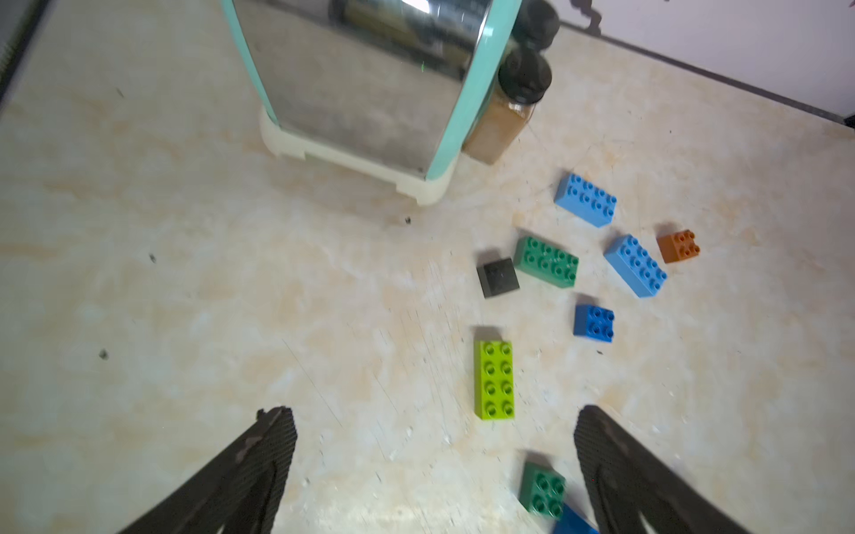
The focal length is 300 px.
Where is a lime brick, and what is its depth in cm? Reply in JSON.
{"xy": [494, 353], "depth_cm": 27.5}
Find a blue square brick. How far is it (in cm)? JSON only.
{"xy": [595, 319], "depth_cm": 30.7}
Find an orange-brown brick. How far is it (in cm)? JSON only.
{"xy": [678, 247], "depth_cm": 35.5}
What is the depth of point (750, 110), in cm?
46.5
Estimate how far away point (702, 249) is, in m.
0.39
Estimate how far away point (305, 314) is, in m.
0.26
